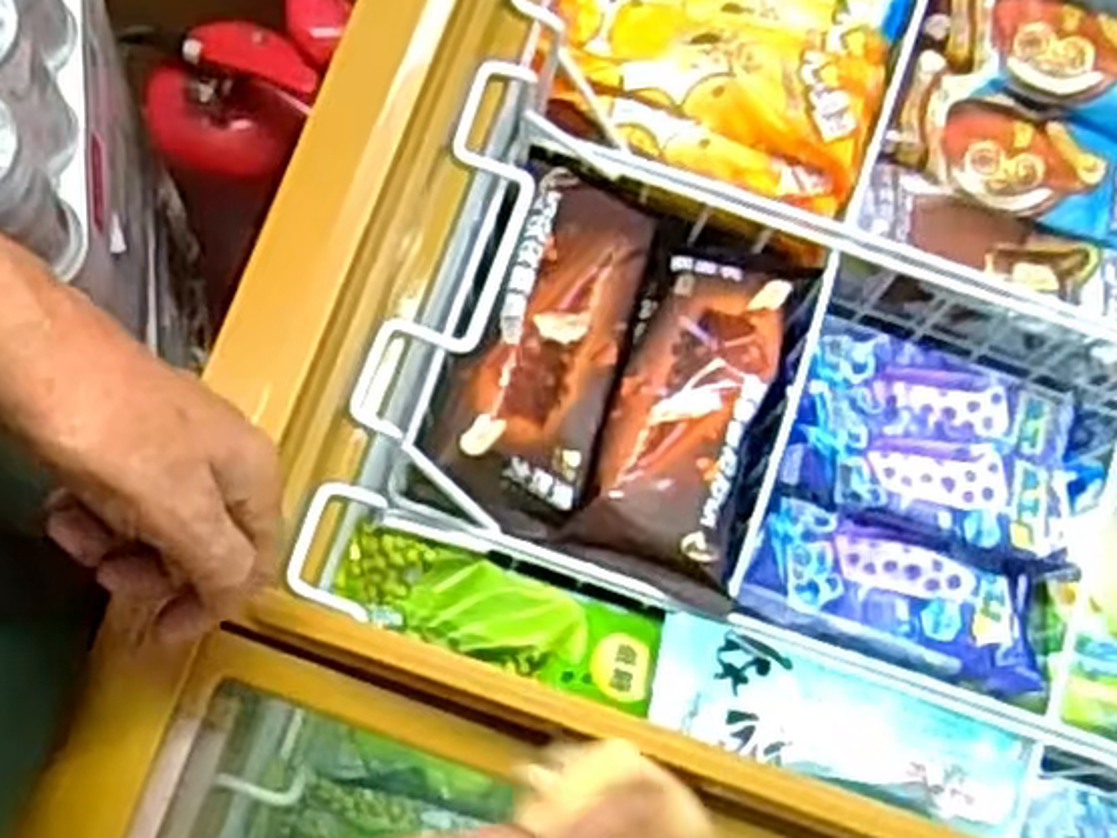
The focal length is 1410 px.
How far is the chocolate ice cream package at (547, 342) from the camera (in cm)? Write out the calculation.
Edges: (603, 188), (503, 490)
Real size ≈ 16.7 cm
Size in the image = √((603 - 503)² + (490 - 188)²) = 318 px
Distance from the camera = focal length × real size / size in the image = 1410 × 16.7 / 318 = 74.0 cm
